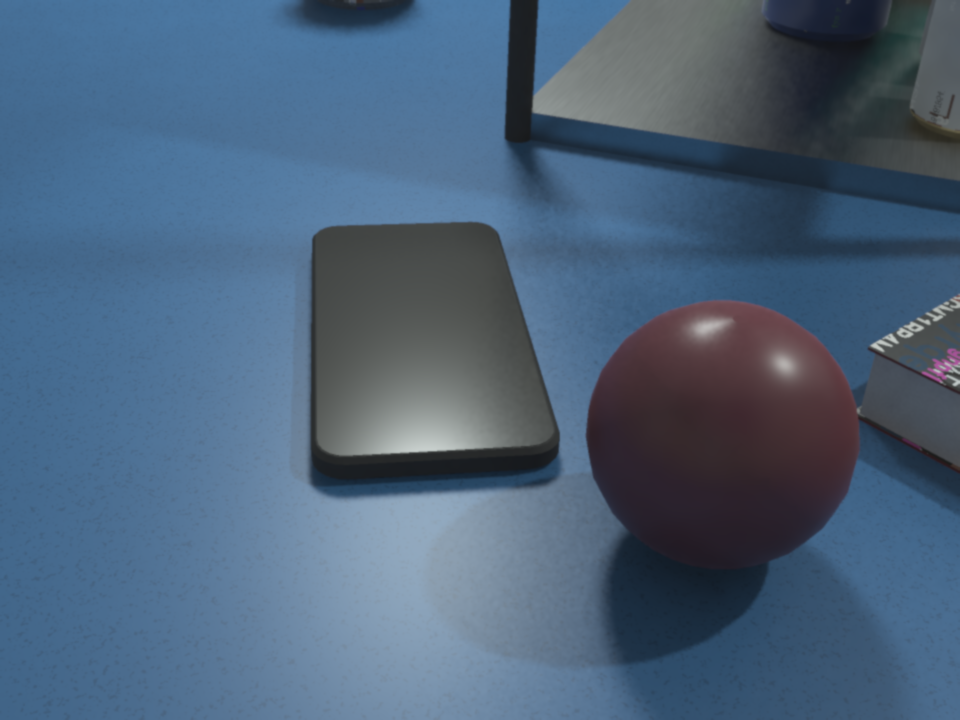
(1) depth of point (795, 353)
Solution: 0.254 meters
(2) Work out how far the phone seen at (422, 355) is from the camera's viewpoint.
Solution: 0.351 meters
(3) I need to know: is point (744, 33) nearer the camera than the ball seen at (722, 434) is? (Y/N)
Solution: N
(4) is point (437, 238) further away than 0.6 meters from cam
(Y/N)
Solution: N
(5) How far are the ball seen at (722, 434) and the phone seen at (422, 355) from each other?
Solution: 0.129 meters
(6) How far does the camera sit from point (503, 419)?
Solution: 0.323 meters
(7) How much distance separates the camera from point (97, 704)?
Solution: 0.243 meters
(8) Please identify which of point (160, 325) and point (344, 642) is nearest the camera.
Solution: point (344, 642)
